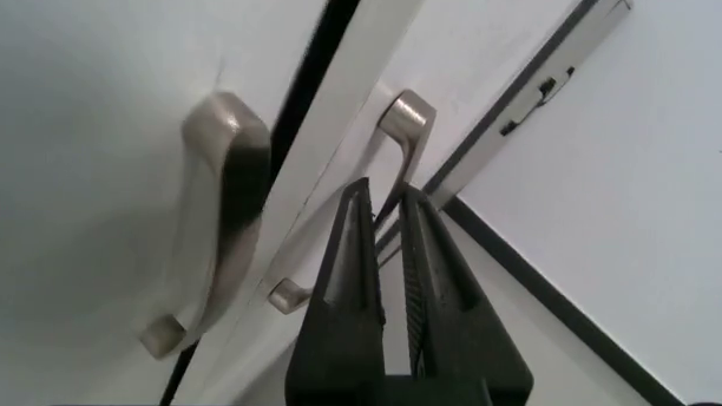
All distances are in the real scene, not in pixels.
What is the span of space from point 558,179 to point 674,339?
0.536 meters

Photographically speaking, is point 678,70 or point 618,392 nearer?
point 678,70

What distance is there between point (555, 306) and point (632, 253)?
0.270 m

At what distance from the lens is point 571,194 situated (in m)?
1.034

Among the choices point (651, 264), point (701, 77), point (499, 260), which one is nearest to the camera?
point (701, 77)

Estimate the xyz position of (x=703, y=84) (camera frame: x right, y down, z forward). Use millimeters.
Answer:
(717, -248, 819)

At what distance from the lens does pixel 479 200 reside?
1175 mm

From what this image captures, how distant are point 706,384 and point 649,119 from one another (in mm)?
754

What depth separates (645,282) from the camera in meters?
1.021

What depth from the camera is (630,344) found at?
1.106 meters

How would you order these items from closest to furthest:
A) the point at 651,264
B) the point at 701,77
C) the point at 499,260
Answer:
1. the point at 701,77
2. the point at 651,264
3. the point at 499,260

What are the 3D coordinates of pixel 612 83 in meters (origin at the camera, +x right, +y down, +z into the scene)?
(0.576, -0.274, 0.892)

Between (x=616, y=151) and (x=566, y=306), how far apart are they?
478 millimetres

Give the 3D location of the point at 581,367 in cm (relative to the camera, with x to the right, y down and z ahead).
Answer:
(63.9, 48.0, 111.7)

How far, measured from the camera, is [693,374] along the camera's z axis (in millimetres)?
1055

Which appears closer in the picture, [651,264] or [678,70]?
[678,70]

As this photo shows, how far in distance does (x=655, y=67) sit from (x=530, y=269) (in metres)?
0.603

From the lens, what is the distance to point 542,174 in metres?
1.052

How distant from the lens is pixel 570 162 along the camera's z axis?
1.005m

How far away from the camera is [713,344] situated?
39.38 inches

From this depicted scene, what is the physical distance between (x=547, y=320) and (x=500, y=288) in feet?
0.563

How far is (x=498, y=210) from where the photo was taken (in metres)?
1.155

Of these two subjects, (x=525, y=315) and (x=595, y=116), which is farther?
(x=525, y=315)
